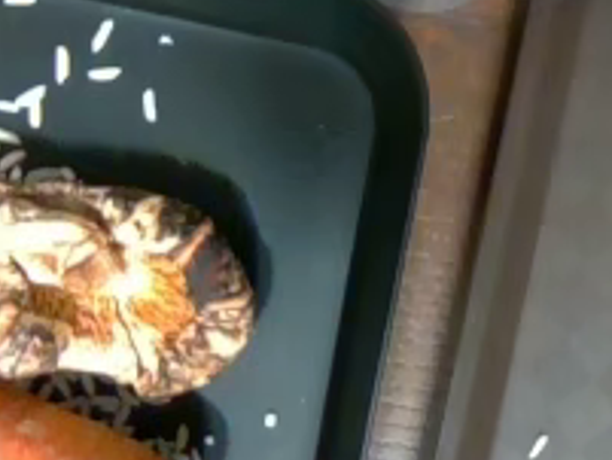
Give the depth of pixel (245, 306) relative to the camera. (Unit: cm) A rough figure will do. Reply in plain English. 22 cm from the camera.
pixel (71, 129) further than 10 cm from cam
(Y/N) Y.
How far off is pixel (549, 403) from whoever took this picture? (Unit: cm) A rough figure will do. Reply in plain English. I'd say 23 cm.
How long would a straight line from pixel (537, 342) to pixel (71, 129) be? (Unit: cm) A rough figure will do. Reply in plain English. My estimate is 11 cm.
